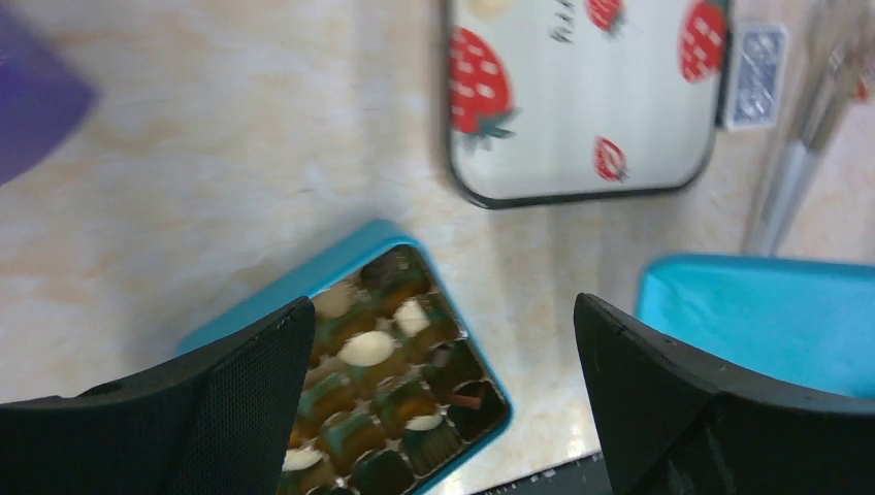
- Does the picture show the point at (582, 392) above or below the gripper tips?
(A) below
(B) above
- A
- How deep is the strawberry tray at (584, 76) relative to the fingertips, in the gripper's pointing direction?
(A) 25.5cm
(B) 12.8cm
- A
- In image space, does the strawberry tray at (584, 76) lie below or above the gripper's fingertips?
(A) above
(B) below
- A
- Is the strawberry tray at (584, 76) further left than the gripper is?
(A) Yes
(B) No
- B
